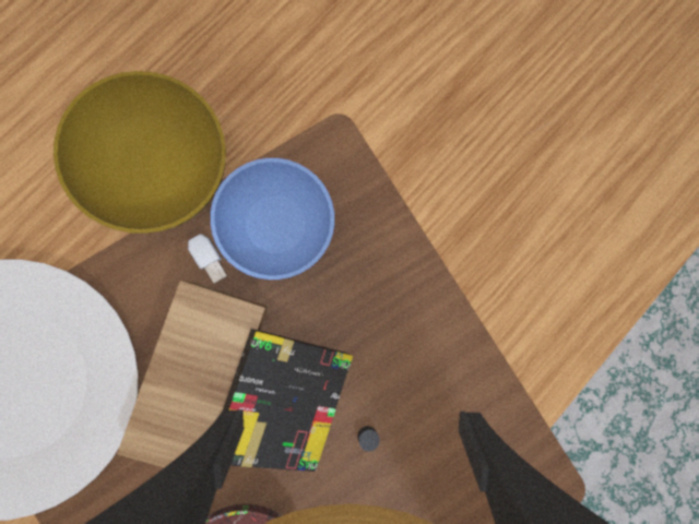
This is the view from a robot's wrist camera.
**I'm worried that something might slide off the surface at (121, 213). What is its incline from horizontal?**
Approximately 47°

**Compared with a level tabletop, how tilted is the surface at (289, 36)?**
Approximately 0°

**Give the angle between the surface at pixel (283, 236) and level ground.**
Approximately 0°

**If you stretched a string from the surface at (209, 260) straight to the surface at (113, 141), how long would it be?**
Approximately 12.7 cm

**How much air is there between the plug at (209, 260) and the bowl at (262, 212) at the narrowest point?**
Approximately 1.3 cm

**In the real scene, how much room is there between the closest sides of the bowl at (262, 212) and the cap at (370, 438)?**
Approximately 14.2 cm

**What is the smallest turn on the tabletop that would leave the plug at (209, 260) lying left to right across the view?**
Approximately 59°

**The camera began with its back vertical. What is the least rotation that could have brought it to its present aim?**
Approximately 83°

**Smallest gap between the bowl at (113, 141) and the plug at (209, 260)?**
Approximately 1.7 cm

